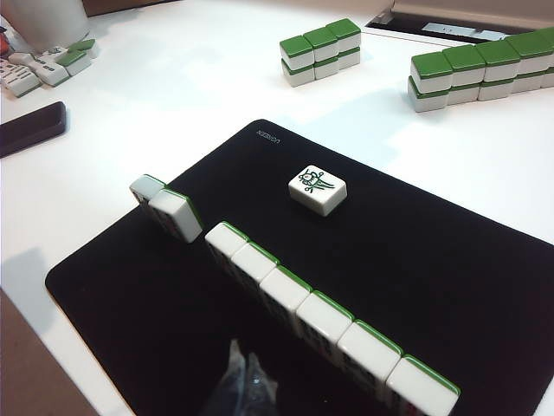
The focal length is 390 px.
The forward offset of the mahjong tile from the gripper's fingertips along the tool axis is 24.5 cm.
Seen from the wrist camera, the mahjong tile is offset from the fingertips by 3.6 cm right.
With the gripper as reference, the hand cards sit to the right.
